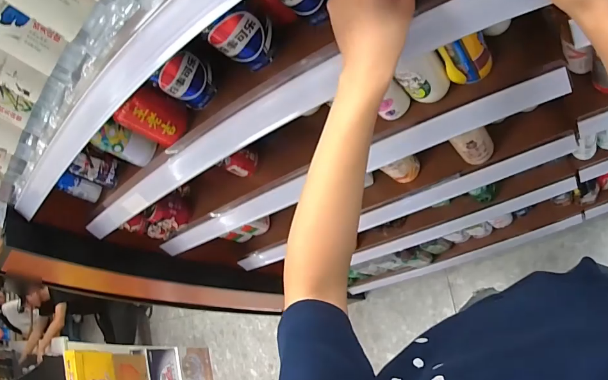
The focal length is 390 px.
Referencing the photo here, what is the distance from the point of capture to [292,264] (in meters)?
0.368

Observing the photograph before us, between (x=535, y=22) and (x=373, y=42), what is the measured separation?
33.2 cm

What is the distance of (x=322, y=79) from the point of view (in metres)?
0.422

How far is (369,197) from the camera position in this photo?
901mm

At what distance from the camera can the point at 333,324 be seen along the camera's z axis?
328 millimetres

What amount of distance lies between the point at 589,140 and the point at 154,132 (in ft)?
2.906

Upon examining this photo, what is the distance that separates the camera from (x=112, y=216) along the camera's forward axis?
723 millimetres

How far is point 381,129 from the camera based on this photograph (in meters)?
0.577

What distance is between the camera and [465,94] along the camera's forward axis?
0.514 meters

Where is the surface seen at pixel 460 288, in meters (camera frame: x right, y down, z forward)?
(0.609, 0.398, 1.442)

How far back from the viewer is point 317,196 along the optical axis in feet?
1.151

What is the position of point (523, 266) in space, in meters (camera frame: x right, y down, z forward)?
(0.814, 0.300, 1.294)

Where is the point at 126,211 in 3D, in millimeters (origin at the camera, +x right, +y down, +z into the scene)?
(-342, 39, 690)

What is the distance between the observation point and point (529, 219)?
114.1 cm
